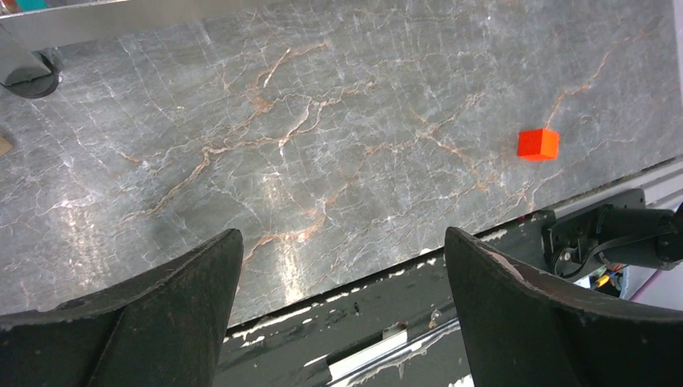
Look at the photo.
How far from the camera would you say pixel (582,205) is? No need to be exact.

390 mm

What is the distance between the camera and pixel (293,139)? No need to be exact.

238 mm

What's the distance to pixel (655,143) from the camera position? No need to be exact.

473 mm

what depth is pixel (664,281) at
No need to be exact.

465 mm

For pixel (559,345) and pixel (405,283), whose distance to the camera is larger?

pixel (405,283)

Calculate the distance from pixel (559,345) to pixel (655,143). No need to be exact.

564 mm

